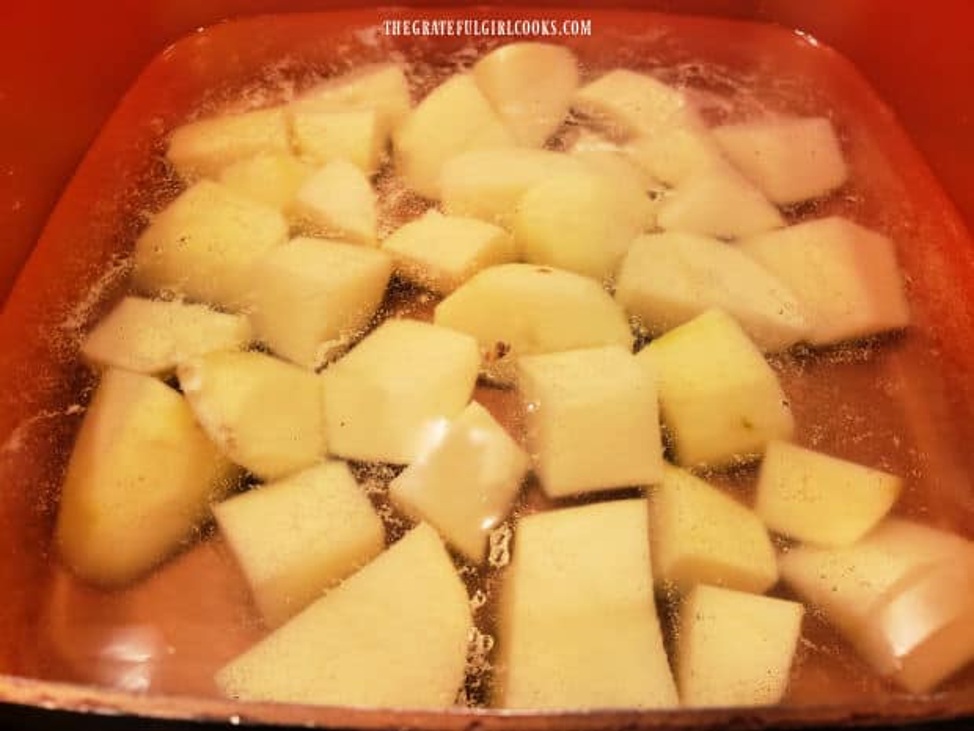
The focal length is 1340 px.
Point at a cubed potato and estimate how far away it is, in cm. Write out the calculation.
Pixel: (368, 639)
Opposite edges: (230, 695), (465, 598)
Apparent span = sqrt((465 - 230)^2 + (695 - 598)^2) = 254 px
True span: about 4.9 cm
Depth = focal length * true span / apparent span = 1340 * 4.9 / 254 = 25.9 cm
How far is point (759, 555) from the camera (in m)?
0.277
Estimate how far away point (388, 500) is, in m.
0.290
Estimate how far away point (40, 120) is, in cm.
33.8
